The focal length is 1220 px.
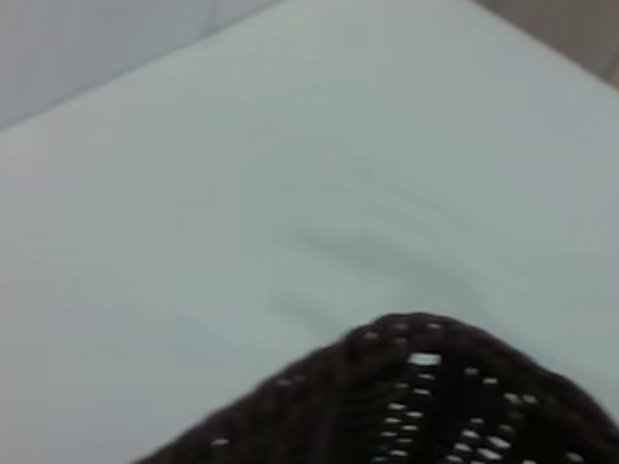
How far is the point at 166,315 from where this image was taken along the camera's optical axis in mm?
534

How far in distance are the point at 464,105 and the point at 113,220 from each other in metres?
0.26

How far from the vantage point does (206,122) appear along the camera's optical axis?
0.65 m

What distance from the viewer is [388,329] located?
0.41 metres

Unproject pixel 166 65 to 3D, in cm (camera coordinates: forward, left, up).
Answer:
(67.7, 7.8, 9.1)

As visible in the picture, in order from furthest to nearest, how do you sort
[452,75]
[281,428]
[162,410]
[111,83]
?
[452,75], [111,83], [162,410], [281,428]

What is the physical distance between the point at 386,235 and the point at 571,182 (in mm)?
142

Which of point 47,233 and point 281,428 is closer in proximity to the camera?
point 281,428

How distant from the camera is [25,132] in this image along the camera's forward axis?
600 millimetres

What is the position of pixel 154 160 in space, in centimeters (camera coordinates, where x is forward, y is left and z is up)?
(61.3, 7.7, 3.6)

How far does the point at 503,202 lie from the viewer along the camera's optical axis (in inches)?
26.49

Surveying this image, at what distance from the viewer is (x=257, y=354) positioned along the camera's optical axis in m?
0.53

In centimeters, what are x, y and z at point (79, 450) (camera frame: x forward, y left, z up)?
(46.6, 8.8, -8.4)

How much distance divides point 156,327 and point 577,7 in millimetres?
891

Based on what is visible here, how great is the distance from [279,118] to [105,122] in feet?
0.32

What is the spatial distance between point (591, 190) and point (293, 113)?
0.583 ft

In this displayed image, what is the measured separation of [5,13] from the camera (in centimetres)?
55.0

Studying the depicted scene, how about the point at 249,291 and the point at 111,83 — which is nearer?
the point at 249,291

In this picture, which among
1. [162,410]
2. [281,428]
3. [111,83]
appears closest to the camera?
[281,428]

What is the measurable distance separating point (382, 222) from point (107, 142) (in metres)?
0.14

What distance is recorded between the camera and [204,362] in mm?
520

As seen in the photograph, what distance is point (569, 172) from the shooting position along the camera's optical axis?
0.71m
